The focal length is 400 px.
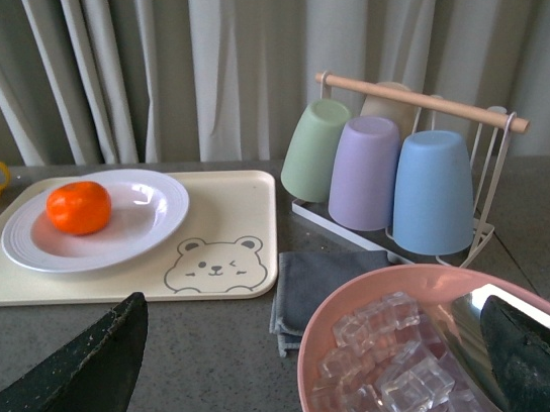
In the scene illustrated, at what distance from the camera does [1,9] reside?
589mm

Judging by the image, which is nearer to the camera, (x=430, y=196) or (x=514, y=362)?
(x=514, y=362)

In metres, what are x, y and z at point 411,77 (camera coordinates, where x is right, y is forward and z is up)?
(0.206, 0.604, 0.194)

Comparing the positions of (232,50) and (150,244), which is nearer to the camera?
(150,244)

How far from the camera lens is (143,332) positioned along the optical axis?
0.096 meters

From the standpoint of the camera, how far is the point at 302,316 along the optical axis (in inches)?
15.04

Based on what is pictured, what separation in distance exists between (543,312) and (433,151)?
0.152 m

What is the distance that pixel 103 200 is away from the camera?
508mm

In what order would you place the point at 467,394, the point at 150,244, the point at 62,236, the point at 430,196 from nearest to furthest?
the point at 467,394, the point at 430,196, the point at 150,244, the point at 62,236

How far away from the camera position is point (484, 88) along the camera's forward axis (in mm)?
630

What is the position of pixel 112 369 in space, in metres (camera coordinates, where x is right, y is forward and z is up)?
(-0.033, 0.082, -0.033)

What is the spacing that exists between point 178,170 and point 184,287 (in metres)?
0.293

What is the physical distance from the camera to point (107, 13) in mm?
567

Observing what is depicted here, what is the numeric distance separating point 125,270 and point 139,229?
68mm

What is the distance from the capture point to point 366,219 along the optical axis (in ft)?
1.379

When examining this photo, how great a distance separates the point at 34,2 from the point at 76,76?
108mm

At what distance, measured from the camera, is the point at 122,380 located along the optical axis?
0.086 m

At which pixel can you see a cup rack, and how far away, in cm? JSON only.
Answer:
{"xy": [423, 101], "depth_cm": 42.5}
